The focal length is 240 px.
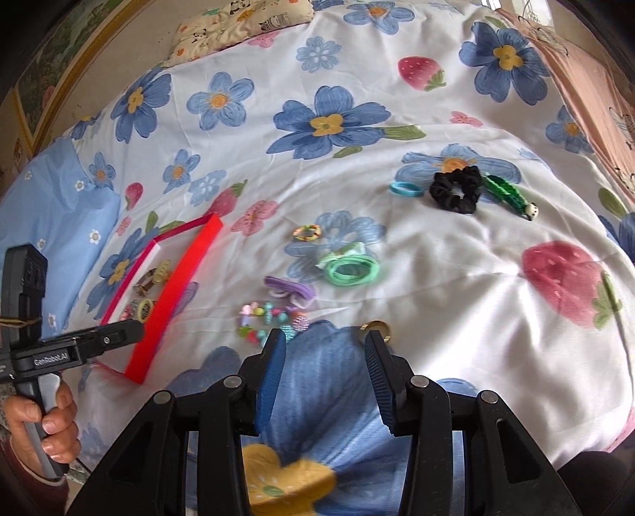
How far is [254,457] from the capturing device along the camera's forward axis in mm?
126

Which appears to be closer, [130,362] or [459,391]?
[459,391]

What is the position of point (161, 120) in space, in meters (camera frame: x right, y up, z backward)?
(-0.444, 0.417, -0.470)

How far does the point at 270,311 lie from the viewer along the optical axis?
0.213 meters

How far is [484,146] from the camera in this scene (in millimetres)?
307

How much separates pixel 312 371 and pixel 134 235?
639 millimetres

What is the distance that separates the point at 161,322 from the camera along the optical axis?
24.7 cm

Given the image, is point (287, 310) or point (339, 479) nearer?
point (339, 479)

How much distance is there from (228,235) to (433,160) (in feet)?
1.067

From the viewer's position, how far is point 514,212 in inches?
7.91

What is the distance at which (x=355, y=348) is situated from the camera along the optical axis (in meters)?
0.170

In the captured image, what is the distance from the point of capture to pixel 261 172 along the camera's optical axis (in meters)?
0.439

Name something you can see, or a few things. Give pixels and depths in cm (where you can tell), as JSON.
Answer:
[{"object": "gold ring", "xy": [375, 327]}, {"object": "patterned pillow", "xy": [237, 20]}, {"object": "green hair clip", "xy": [507, 195], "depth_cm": 20.5}, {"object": "blue pillow", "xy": [47, 206]}, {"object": "scrunchie", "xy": [456, 190], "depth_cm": 23.7}, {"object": "blue hair tie", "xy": [405, 189]}]

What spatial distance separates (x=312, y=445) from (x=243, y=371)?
79 millimetres

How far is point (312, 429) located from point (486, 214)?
25.3 cm

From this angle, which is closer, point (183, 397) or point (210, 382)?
point (183, 397)

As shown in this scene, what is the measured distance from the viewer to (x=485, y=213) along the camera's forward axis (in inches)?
8.32

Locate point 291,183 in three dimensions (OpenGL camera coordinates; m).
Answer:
(-0.049, 0.140, -0.367)
